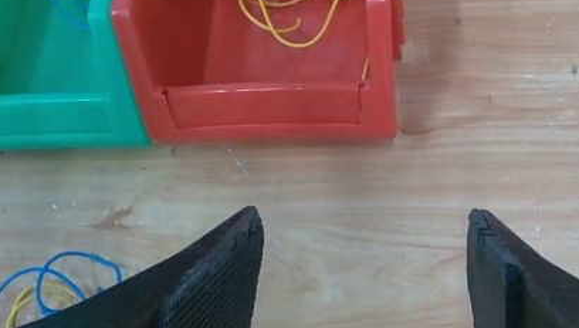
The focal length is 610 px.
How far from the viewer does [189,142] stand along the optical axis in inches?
13.33

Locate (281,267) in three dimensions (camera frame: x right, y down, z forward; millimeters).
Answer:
(-2, 50, 302)

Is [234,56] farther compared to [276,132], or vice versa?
[234,56]

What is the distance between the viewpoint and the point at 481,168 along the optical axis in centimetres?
28.9

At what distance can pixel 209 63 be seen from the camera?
0.346m

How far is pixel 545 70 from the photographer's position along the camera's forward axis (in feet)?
0.970

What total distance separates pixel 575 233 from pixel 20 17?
0.338m

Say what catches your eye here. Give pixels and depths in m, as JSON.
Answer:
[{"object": "green bin", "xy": [7, 114], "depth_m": 0.321}, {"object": "red bin", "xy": [270, 100], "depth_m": 0.285}]

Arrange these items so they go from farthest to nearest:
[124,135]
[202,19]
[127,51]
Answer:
[202,19], [124,135], [127,51]

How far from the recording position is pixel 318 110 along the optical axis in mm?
281

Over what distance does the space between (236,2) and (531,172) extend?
0.190 m

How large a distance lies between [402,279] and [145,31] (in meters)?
0.163

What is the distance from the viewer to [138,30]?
28.0cm

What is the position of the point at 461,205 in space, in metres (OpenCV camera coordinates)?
(0.084, 0.020, 0.287)

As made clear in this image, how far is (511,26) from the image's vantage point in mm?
308

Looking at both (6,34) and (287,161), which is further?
(6,34)

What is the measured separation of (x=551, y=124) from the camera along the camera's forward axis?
28.6 centimetres

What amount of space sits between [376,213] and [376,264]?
0.025m
